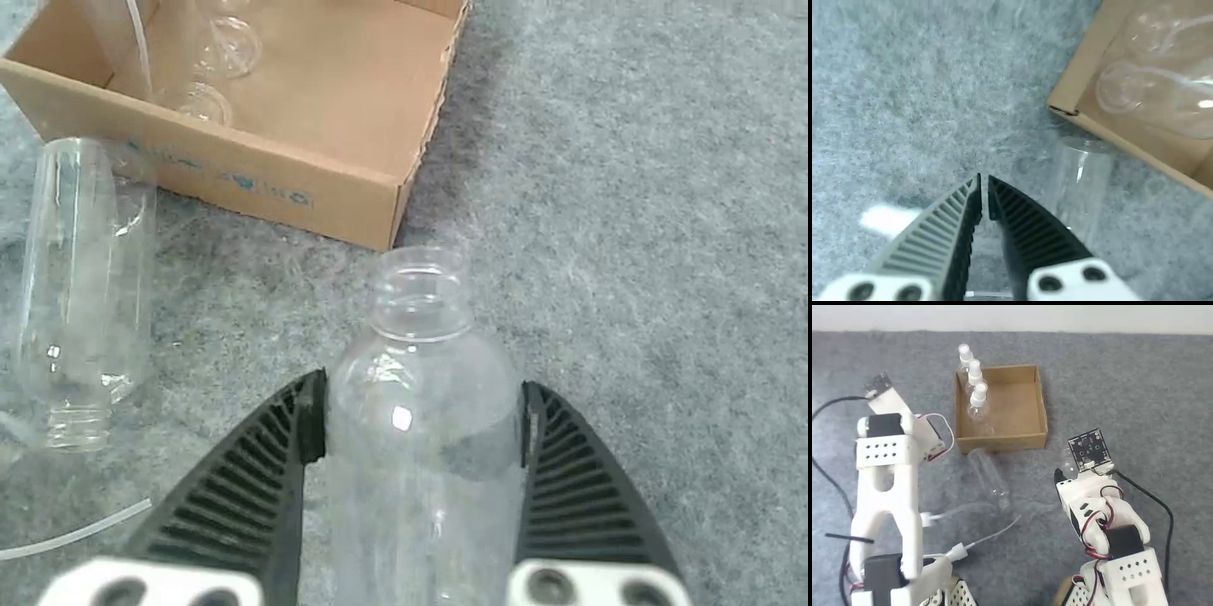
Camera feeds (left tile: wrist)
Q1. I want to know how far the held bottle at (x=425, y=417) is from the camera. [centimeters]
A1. Somewhere near 13.6 centimeters.

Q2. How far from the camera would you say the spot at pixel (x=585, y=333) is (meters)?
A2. Looks like 0.246 meters.

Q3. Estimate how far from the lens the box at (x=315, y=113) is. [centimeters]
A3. About 28.5 centimeters.

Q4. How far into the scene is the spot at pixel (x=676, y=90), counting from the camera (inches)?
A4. Somewhere near 12.0 inches.

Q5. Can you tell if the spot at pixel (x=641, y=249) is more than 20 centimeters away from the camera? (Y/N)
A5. Y

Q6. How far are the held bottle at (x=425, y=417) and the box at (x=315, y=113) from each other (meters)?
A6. Around 0.200 meters.

